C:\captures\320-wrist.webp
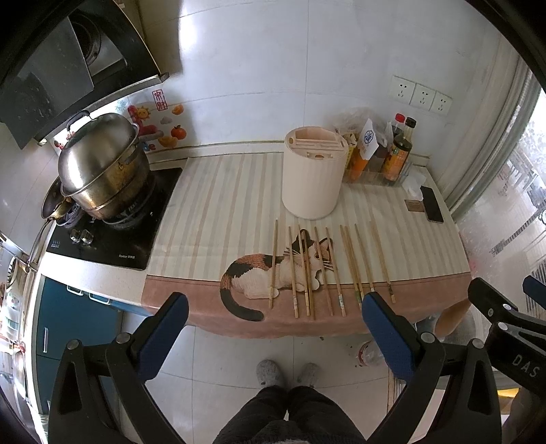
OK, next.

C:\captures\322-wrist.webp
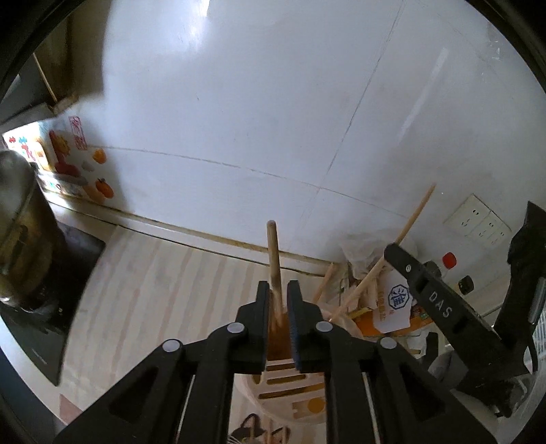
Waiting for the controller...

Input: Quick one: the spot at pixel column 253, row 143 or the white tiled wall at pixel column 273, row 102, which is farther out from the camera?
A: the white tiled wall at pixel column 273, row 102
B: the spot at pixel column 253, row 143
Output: B
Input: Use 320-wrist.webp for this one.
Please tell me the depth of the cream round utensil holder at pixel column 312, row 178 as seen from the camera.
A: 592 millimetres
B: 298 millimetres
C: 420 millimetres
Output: C
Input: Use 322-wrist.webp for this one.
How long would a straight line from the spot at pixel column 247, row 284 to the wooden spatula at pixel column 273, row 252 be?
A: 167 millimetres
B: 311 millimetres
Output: B
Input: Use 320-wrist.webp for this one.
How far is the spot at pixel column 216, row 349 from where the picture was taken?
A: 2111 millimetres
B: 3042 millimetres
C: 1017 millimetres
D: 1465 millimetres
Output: C
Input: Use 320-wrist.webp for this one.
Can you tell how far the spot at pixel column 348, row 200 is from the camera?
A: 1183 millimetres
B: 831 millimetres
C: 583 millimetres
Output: C
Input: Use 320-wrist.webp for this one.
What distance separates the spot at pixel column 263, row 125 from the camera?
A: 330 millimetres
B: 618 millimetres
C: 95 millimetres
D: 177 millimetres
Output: B
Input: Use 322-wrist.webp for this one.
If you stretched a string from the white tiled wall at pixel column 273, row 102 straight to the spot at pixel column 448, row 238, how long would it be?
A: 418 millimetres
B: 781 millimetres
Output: A
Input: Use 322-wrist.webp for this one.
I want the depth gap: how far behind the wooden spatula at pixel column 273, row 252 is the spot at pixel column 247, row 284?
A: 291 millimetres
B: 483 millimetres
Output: A
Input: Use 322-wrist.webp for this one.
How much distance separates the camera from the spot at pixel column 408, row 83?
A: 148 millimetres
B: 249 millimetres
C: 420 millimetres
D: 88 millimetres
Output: A
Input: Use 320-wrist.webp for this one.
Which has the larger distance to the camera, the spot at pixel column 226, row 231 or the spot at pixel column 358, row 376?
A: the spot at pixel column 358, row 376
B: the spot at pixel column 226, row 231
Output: A
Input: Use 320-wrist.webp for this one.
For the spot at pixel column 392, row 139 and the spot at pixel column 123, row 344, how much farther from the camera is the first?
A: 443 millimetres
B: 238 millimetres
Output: A
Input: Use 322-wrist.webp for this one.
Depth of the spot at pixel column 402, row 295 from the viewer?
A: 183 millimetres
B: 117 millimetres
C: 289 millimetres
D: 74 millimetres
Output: C
